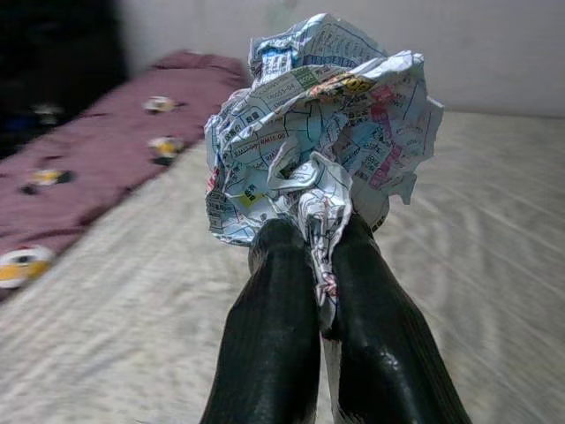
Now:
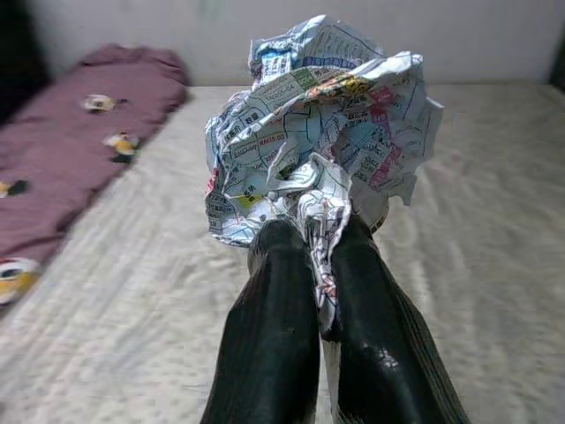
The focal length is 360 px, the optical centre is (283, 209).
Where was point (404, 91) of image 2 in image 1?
on the gripper
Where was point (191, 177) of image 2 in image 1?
hidden
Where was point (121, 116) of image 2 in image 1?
[176, 118]
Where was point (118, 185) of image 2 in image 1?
[151, 187]
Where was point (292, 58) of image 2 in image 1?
moved
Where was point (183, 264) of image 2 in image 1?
[181, 280]
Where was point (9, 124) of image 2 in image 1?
[80, 117]
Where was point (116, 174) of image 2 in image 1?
[152, 175]
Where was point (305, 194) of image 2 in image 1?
moved
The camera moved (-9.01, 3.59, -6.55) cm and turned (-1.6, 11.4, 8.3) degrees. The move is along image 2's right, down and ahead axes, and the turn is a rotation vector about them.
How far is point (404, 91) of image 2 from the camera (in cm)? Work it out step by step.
In image 1: it moves with the camera, so can't triangulate
Estimated depth ≈ 10.6 cm
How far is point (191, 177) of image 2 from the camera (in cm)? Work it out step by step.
In image 1: hidden, so can't triangulate
Estimated depth ≈ 81.3 cm
